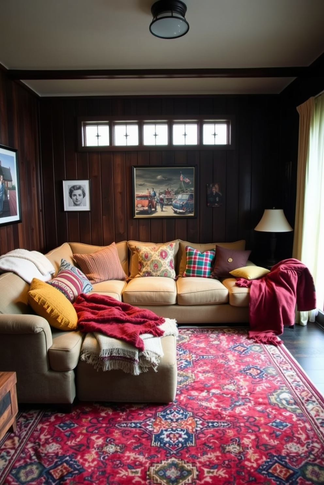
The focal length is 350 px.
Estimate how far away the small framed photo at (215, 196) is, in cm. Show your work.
Edge pixels: (213, 182), (214, 207)
Real size ≈ 31.9 cm
Size in pixels = √((214 - 213)² + (207 - 182)²) = 25 px
Distance from the camera = focal length · real size / size in pixels = 350 · 31.9 / 25 = 446.6 cm
